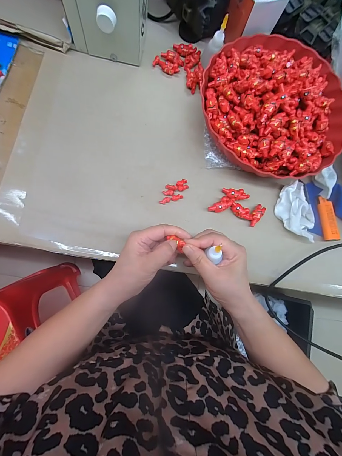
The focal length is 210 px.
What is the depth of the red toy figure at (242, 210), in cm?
33.8
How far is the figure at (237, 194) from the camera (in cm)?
34.0
